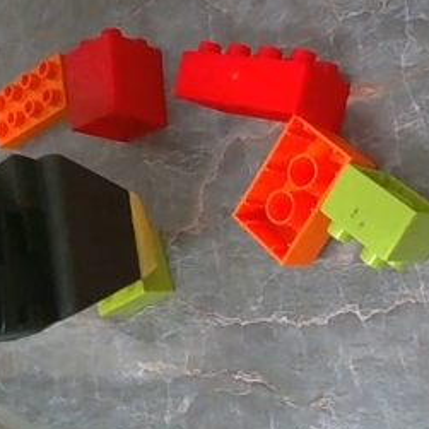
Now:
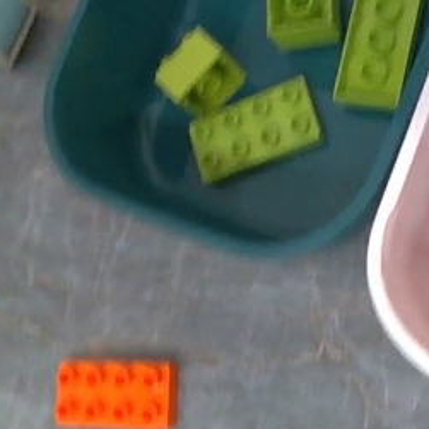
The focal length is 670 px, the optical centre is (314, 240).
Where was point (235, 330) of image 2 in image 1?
[105, 4]
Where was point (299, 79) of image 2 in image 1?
out of view
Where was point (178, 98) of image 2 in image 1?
out of view
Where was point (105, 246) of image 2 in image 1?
out of view
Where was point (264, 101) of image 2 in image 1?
out of view
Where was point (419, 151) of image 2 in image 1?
out of view
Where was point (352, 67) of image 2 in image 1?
out of view
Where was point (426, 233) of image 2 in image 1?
out of view
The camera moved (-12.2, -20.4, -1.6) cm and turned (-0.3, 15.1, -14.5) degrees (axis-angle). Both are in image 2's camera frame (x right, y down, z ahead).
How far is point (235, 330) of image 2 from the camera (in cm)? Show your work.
Match in image 1: (105, 4)
Lens distortion: small
Without the rotation = (105, 4) rotated by (0.3, -15.1, 14.5) degrees = (-31, -102)
Parallax in y = -102 - 330 = -432 px
Pixels from centre = -102 - 240 = -342 px
Depth = (focal length * move down - pixels from centre * move ahead) / parallax = (670 * (-20.4) - (-342) * (-1.6)) / (-432) = (-13668 - 547.2) / (-432) = -14215.2 / (-432) = 32.9 cm
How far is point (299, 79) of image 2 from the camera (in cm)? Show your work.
Match in image 1: out of view, so can't triangulate
Depth by eye ~ 32.4 cm
